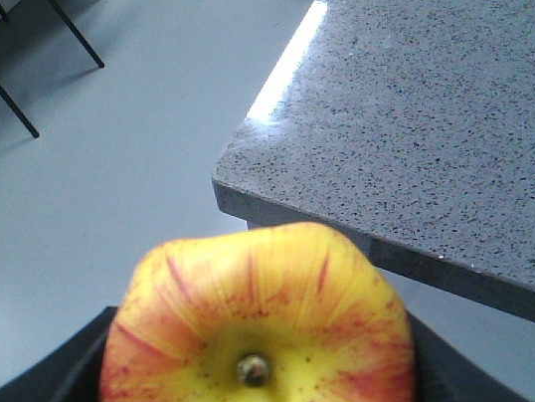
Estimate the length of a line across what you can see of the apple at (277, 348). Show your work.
Physical size ≈ 5.7 cm
Endpoints: (105, 348), (413, 348)
Apparent size = 413 - 105 = 308 px
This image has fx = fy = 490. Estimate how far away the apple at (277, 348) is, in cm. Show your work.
Depth = focal length × physical size / apparent size = 490 × 5.7 / 308 = 9.1 cm
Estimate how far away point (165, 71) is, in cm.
168.5
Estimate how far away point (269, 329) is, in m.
0.091
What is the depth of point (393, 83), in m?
0.388
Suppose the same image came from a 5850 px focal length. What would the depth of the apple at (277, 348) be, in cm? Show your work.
Depth = focal length × physical size / apparent size = 5850 × 5.7 / 308 = 108.3 cm
